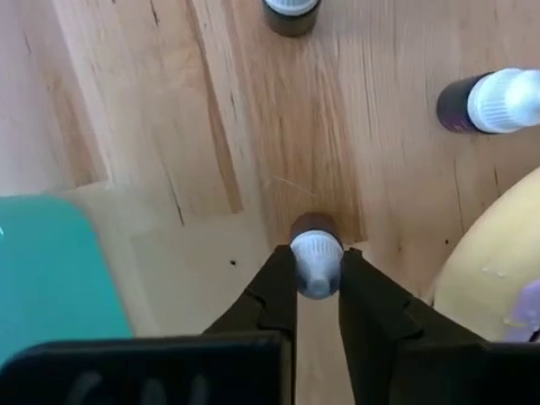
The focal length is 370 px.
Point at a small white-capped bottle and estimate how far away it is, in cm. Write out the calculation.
Position in the image: (501, 101)
Edges: (494, 72), (509, 131)
Size in the image = sqrt((509 - 494)^2 + (131 - 72)^2) = 61 px
True size ≈ 1.7 cm
Distance = focal length * true size / size in the image = 370 * 1.7 / 61 = 10.3 cm
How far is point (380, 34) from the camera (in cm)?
12.6
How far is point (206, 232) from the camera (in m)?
0.14
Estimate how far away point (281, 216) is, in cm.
13.9
